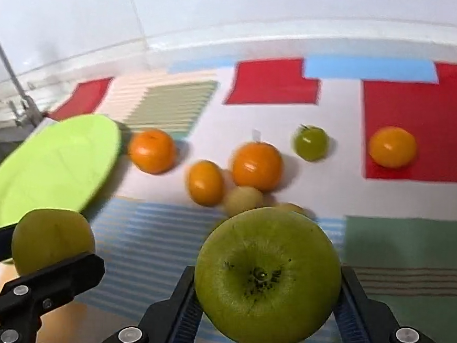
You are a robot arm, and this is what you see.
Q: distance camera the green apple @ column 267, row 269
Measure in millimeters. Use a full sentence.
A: The camera is separated from the green apple @ column 267, row 269 by 93 mm.
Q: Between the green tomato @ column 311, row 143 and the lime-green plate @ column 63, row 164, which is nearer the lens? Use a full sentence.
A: Between the lime-green plate @ column 63, row 164 and the green tomato @ column 311, row 143, the lens is nearest to the green tomato.
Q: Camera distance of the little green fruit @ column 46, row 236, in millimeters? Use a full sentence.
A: Looking through the camera, the little green fruit @ column 46, row 236 is about 127 mm away.
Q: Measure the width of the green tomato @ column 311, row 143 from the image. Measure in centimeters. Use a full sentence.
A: The span of the green tomato @ column 311, row 143 from edge to edge is 2.9 cm.
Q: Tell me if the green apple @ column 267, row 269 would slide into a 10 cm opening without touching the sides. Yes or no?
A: Yes.
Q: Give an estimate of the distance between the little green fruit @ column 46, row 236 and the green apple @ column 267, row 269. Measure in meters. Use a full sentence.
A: The estimated distance from the green apple @ column 267, row 269 to the little green fruit @ column 46, row 236 is 0.112 m.
